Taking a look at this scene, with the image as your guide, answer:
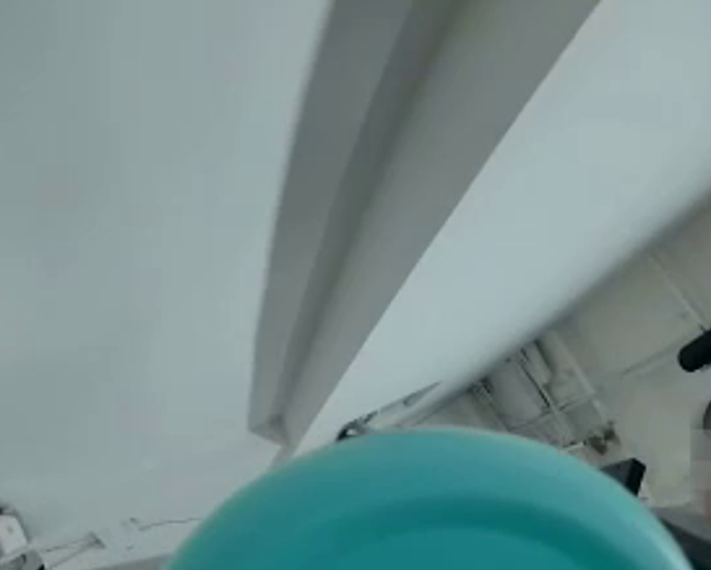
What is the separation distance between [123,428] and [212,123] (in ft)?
3.066

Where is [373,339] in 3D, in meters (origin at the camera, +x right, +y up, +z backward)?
(0.036, -0.112, -0.801)

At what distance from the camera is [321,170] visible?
0.591 m

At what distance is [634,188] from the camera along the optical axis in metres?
0.722

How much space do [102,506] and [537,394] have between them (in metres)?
2.463

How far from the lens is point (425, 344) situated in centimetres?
104.9

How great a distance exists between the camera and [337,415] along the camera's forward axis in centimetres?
132.5

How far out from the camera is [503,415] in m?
2.636

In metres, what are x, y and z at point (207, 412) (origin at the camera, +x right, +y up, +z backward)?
(-0.489, -0.402, -1.215)

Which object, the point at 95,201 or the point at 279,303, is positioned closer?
the point at 95,201

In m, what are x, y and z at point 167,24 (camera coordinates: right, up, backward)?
(-0.178, 0.241, -0.326)

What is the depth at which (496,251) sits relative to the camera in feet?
2.242

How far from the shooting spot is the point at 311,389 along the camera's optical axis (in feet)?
3.912

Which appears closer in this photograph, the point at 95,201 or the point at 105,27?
the point at 105,27

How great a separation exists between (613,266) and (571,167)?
1.152 m

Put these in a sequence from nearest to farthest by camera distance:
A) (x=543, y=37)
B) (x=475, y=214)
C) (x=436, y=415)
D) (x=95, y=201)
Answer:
(x=543, y=37) → (x=95, y=201) → (x=475, y=214) → (x=436, y=415)

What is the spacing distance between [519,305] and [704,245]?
104.1cm

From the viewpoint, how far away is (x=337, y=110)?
0.506 metres

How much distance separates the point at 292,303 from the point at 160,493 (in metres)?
1.362

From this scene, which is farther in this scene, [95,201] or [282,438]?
[282,438]

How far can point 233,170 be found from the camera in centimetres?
51.4

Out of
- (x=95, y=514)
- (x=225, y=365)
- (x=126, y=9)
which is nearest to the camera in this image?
(x=126, y=9)

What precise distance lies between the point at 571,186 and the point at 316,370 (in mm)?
813
